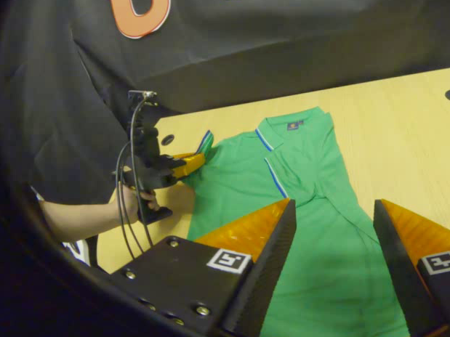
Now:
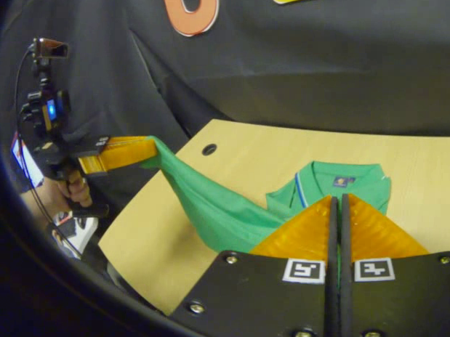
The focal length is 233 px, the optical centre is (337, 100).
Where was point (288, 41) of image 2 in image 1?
[233, 26]
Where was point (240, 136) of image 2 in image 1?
[194, 120]
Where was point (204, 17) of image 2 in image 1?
[155, 18]
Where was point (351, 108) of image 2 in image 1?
[286, 73]
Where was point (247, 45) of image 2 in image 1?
[196, 35]
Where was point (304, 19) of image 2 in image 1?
[246, 8]
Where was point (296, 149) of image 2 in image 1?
[248, 114]
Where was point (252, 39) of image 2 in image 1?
[201, 29]
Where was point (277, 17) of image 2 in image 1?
[223, 9]
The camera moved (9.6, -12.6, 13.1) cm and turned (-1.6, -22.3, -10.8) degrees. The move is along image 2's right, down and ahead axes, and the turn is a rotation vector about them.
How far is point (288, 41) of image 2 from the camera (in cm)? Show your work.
Same point in image 1: (233, 26)
Lens distortion: too large to triangulate
Depth ≈ 46.2 cm
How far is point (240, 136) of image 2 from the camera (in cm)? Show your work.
Same point in image 1: (194, 120)
Lens distortion: too large to triangulate
Depth ≈ 62.8 cm
